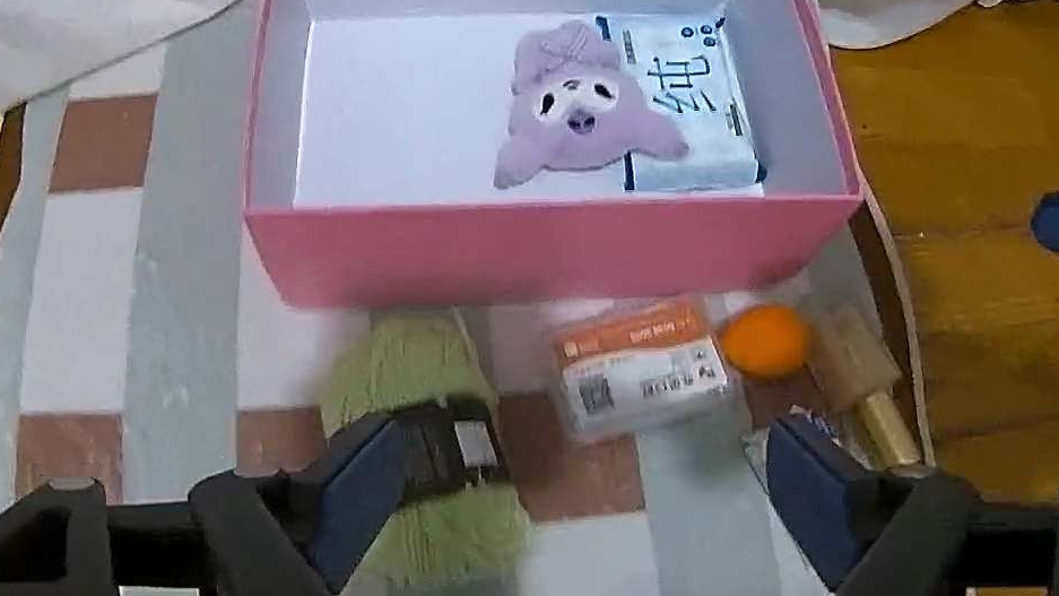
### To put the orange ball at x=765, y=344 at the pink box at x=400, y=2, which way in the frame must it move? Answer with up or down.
up

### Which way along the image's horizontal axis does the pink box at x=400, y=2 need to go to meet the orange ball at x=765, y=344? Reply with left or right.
right

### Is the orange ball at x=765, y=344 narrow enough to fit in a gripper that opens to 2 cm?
no

